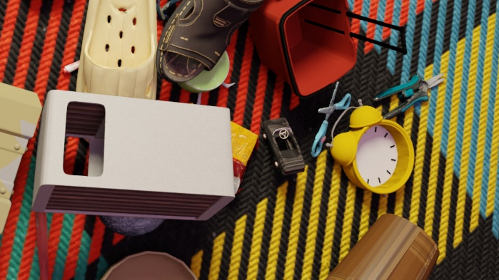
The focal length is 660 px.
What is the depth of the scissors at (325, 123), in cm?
99.6
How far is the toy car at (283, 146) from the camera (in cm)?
97.0
